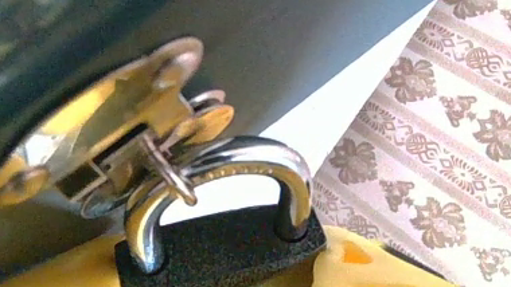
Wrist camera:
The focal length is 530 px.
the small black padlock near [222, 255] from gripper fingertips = 1.6 centimeters
